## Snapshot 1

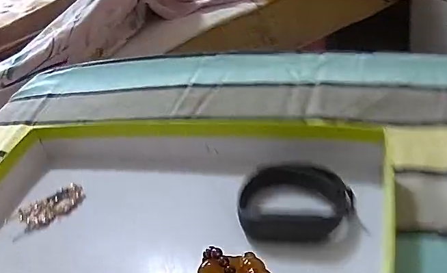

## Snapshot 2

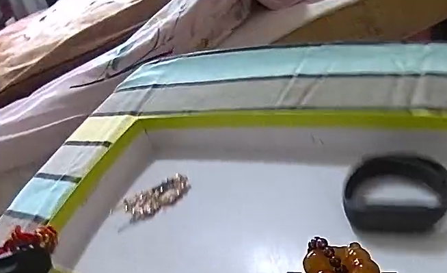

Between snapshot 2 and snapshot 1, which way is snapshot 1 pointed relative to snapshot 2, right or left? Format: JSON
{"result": "right"}

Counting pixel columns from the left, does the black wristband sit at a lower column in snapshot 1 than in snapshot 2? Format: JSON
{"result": "yes"}

